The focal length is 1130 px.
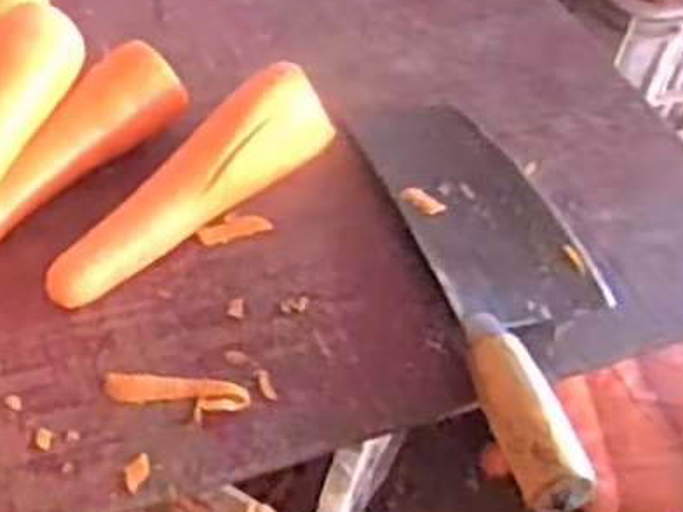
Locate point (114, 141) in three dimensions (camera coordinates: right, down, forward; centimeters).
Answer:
(-12.4, -6.2, 61.0)

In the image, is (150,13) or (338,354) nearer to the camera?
(338,354)

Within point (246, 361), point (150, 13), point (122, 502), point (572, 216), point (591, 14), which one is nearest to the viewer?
point (122, 502)

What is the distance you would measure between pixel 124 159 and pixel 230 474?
0.199 m

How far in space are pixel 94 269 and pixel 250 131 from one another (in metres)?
0.113

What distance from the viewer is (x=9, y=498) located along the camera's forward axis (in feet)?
1.639

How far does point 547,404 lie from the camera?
53.6 cm

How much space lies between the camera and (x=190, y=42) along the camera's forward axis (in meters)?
0.706

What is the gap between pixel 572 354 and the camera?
59.3cm

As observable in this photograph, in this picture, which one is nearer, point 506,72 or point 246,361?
point 246,361

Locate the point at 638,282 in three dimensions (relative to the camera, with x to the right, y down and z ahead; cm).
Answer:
(15.7, 1.4, 63.0)

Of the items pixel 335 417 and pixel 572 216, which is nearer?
pixel 335 417

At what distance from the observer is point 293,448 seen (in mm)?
538

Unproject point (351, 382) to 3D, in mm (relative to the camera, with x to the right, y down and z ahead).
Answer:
(4, 61, 562)

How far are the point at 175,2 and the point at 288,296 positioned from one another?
249 mm

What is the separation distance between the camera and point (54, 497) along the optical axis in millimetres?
504

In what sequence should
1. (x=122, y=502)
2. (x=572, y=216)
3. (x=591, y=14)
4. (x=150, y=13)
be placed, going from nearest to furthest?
(x=122, y=502)
(x=572, y=216)
(x=150, y=13)
(x=591, y=14)

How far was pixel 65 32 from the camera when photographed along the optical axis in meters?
0.607

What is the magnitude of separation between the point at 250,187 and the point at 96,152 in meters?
0.086

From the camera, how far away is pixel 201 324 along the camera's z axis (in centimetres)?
57.1

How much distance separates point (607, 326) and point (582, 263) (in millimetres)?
36

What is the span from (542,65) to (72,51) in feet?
0.980

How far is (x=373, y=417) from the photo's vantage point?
550 millimetres
